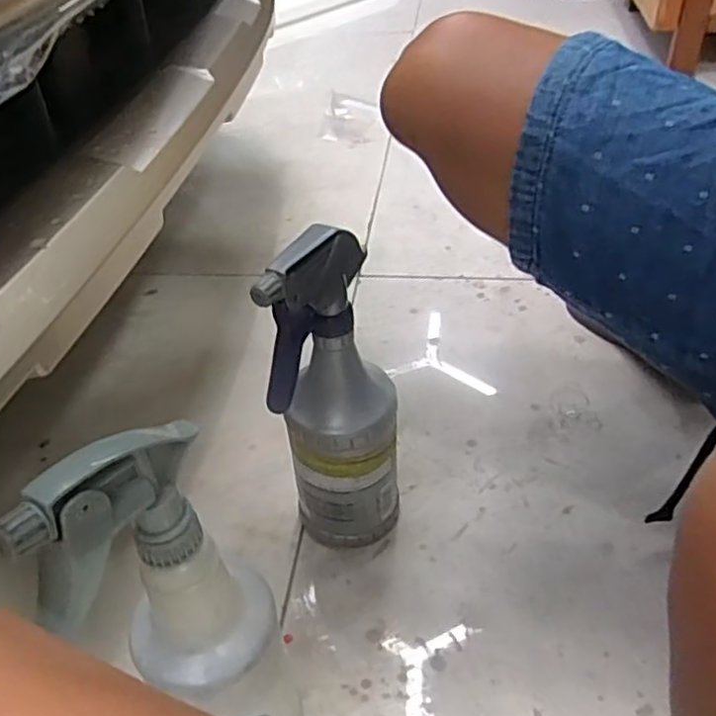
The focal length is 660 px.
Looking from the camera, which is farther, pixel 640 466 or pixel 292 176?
pixel 292 176

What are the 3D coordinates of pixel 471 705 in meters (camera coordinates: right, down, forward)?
(0.083, 0.255, 0.480)

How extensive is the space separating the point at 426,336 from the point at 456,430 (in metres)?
0.162

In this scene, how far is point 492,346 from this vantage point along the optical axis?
0.797 m

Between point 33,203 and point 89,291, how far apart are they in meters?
0.084

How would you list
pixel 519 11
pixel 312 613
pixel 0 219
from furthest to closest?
1. pixel 519 11
2. pixel 312 613
3. pixel 0 219

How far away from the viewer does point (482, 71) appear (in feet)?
1.507

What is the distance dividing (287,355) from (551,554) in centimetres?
31.1

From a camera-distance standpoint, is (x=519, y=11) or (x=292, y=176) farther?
(x=519, y=11)

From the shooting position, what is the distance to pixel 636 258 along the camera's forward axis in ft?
1.511

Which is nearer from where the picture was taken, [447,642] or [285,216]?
[447,642]

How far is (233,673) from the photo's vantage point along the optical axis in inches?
13.47

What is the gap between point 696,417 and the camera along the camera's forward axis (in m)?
0.690

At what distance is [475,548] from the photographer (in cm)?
58.2

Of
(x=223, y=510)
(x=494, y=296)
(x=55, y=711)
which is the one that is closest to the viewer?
(x=55, y=711)

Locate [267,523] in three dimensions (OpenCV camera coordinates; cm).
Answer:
(-8.6, 15.6, 61.5)

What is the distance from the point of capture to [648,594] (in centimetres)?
54.2

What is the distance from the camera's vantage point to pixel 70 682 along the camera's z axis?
11.9 centimetres

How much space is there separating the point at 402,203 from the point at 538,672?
779 mm

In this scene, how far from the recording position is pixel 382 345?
80.9 cm

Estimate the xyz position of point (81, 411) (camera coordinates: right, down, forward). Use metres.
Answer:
(-0.321, 0.062, 0.750)

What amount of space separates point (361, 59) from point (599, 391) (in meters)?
1.446

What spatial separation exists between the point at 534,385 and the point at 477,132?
0.355 metres
